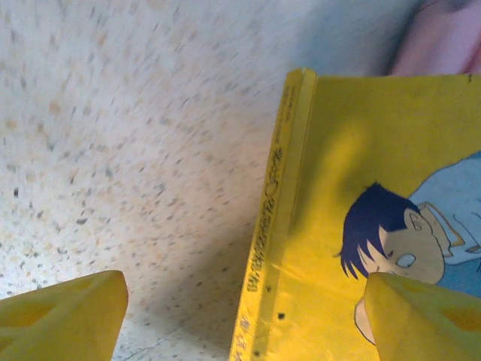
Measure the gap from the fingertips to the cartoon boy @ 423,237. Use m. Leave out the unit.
0.063
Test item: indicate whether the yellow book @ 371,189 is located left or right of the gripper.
right
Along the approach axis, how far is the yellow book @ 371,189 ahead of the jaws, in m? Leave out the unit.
0.027
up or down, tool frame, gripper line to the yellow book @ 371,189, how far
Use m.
0.021 up
